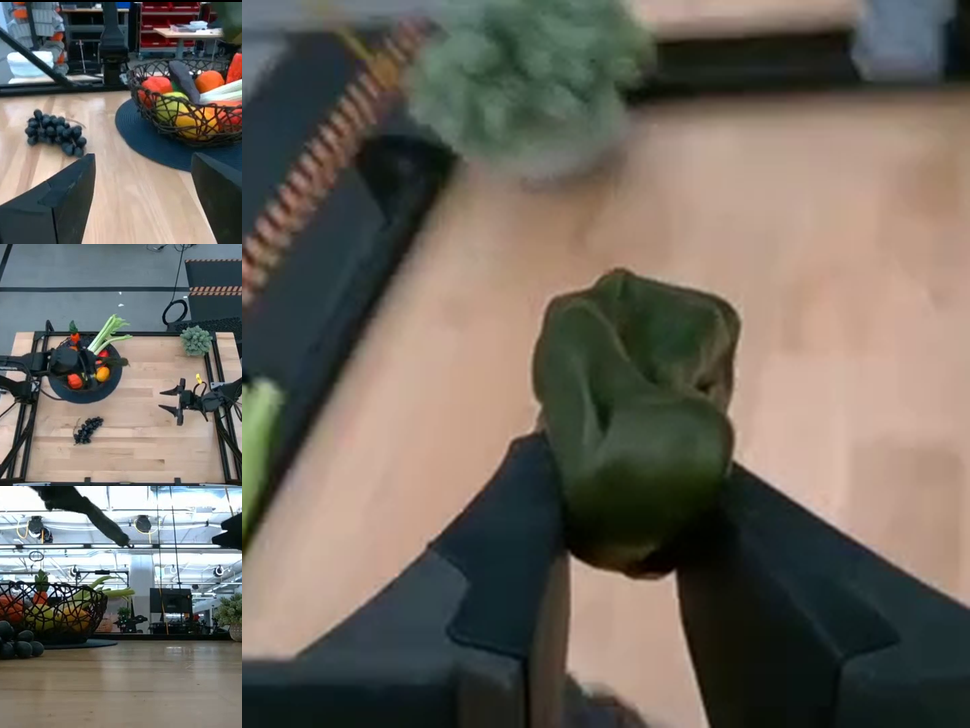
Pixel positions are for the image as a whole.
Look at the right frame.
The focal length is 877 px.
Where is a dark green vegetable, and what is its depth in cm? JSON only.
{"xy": [634, 417], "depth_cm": 9.0}
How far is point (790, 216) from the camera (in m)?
0.53
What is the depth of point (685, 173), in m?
0.59
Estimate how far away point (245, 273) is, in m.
2.09
